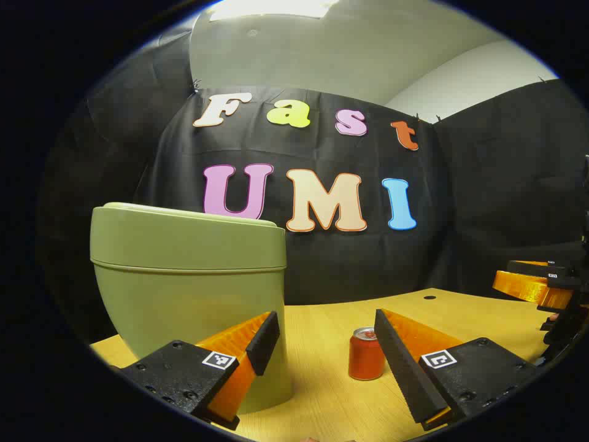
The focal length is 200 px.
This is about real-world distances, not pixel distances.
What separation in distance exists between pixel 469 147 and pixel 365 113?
657 mm

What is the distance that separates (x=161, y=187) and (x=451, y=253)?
4.596ft

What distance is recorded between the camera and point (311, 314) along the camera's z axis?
578mm

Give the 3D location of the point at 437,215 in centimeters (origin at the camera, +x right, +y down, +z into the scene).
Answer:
(72.8, -4.0, 81.9)

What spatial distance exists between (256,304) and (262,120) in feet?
3.114

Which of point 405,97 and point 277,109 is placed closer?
point 277,109

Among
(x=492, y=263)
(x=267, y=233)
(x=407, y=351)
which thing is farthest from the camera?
(x=492, y=263)

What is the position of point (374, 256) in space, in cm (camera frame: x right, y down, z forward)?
(33.1, 16.8, 75.7)

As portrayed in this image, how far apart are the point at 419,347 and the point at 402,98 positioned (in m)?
2.342

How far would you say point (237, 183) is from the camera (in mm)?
756

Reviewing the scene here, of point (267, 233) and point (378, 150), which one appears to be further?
point (378, 150)

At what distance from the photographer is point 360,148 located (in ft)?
2.872

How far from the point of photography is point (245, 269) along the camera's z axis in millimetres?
161

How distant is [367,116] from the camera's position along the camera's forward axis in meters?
0.943

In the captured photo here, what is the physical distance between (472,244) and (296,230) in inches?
31.48

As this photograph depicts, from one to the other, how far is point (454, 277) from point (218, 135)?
1335mm

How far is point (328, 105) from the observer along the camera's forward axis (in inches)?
36.86

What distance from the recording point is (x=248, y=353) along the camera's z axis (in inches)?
3.07

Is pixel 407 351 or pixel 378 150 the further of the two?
pixel 378 150

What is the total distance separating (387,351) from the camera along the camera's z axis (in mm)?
85

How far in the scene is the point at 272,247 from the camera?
7.10 inches

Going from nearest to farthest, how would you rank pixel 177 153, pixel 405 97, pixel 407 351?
1. pixel 407 351
2. pixel 177 153
3. pixel 405 97

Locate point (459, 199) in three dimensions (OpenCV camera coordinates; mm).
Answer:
(820, -132, 731)
